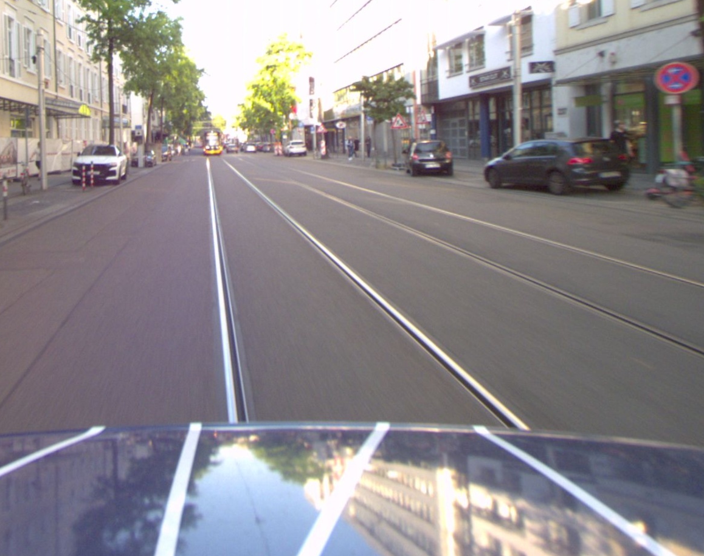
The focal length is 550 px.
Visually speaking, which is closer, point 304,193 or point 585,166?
point 585,166

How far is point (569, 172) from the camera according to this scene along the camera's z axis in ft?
51.3

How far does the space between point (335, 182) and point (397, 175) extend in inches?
212

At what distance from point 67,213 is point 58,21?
931 inches

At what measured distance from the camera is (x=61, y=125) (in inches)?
1188

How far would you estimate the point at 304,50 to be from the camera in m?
61.0

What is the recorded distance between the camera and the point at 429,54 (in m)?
35.3

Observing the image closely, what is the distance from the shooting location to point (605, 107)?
21137mm

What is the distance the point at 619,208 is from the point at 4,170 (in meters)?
20.5

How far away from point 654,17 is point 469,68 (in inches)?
473

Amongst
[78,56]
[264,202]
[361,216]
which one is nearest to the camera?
[361,216]

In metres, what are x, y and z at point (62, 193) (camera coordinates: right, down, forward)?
(-10.07, -2.69, 17.65)

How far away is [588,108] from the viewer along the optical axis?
2300cm

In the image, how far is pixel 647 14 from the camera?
61.8 feet

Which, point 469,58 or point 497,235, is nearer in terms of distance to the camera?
point 497,235

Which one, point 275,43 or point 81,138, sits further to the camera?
point 275,43

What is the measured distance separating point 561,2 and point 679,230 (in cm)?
1489

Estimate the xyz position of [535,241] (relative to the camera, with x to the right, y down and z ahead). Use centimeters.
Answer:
(265, -66, 969)

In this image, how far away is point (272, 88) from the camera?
6395 centimetres

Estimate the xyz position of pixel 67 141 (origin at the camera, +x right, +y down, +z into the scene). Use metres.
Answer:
(-16.31, -7.49, 28.69)

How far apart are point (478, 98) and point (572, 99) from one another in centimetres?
1030

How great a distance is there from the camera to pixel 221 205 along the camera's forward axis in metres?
14.3

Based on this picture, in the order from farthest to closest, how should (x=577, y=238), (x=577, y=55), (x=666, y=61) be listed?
(x=577, y=55)
(x=666, y=61)
(x=577, y=238)
